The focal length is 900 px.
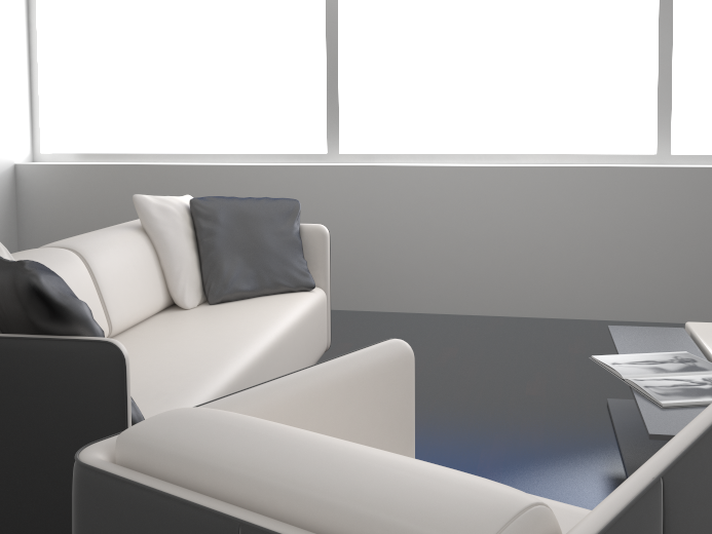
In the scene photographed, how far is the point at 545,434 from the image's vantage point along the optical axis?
11.0 ft

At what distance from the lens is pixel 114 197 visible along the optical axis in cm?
568

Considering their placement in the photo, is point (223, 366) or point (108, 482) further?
point (223, 366)

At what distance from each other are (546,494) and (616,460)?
0.39m

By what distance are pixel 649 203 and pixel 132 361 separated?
3167mm

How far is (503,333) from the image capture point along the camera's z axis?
4.87m

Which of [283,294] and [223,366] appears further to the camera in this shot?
[283,294]

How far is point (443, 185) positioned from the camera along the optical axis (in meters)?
5.21

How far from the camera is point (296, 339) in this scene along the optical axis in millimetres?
3618

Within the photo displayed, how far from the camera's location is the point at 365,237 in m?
5.37

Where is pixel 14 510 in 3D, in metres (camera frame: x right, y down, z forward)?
(-0.79, 0.56, 2.16)

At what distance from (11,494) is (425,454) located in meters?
1.45

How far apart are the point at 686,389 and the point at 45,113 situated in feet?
15.3

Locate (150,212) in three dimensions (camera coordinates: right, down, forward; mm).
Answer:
(-857, -231, 3784)

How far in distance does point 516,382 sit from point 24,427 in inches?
93.1

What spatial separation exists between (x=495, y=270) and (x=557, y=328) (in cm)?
50

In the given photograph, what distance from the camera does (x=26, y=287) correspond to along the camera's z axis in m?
2.04

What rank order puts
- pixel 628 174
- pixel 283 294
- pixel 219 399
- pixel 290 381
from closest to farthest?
pixel 219 399 < pixel 290 381 < pixel 283 294 < pixel 628 174

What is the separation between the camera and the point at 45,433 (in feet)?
6.94

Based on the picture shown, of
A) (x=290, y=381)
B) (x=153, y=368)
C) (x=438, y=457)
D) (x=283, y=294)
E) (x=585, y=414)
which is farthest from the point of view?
(x=283, y=294)

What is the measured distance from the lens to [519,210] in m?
5.14

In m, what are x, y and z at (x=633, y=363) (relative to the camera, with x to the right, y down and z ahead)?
(0.92, 0.32, 3.05)

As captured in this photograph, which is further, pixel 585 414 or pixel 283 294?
pixel 283 294
